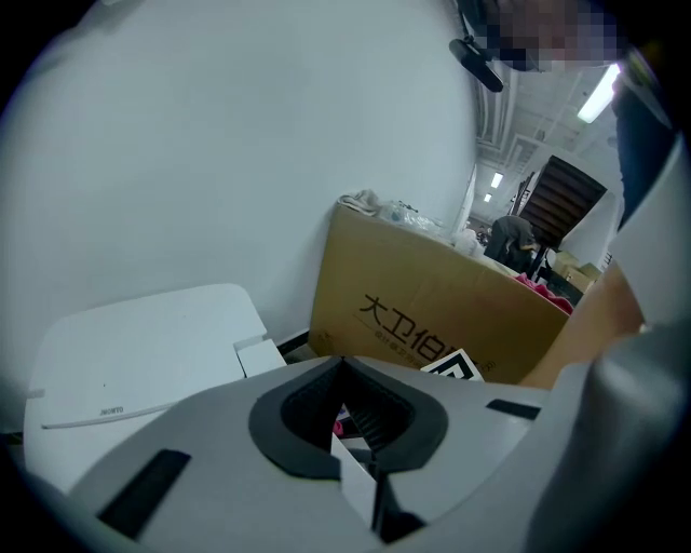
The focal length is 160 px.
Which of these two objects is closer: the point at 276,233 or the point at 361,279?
the point at 276,233

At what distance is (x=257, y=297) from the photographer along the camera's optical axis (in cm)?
44.8

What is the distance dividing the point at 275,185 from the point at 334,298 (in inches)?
15.15

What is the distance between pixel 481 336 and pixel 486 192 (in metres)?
5.226

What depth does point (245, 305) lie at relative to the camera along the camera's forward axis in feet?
0.764

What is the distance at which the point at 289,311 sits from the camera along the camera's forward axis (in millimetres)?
577

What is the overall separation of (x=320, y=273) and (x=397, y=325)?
0.322 m

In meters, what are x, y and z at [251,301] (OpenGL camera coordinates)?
(-0.151, -0.041, -0.243)

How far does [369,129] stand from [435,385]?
653 millimetres

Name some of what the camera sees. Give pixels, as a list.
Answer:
- toilet tank (141, 345)

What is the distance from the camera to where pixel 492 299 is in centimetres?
25.0

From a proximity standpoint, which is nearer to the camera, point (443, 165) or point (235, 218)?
point (235, 218)

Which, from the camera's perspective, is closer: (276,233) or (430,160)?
(276,233)

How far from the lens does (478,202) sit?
3.622 m

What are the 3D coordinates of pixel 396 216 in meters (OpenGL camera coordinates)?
(0.161, 0.184, -0.469)

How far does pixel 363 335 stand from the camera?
0.492 meters

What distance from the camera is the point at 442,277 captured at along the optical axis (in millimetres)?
312

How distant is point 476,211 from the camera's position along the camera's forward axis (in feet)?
12.270
